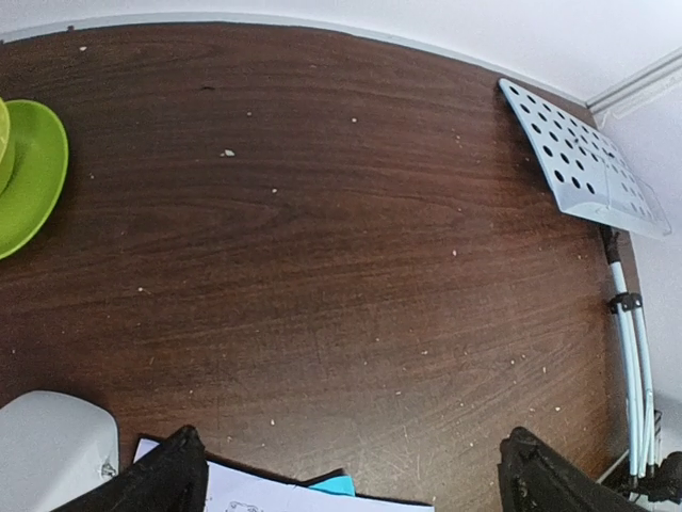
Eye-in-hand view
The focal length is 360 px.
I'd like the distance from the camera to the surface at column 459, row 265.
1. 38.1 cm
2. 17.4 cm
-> 1. 38.1 cm
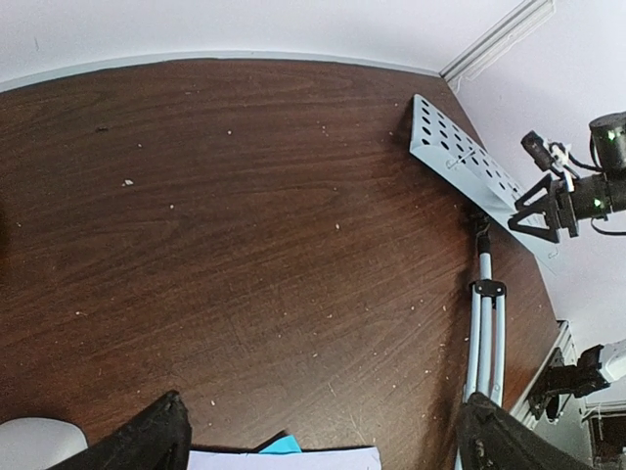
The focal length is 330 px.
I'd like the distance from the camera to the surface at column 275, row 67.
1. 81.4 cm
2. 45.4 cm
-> 2. 45.4 cm
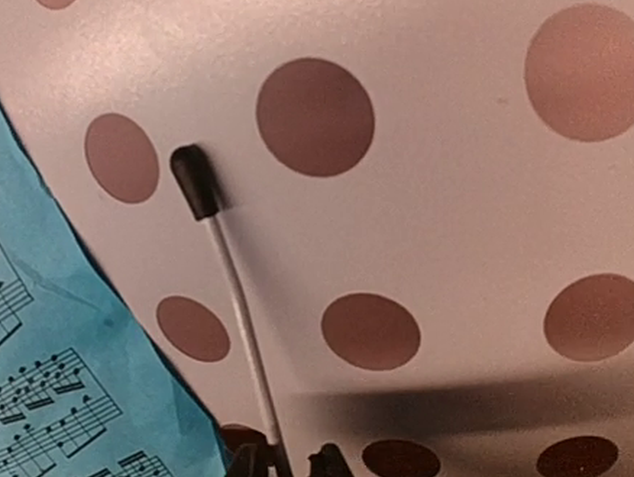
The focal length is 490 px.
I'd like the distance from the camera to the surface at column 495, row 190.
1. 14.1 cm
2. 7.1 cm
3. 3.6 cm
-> 2. 7.1 cm
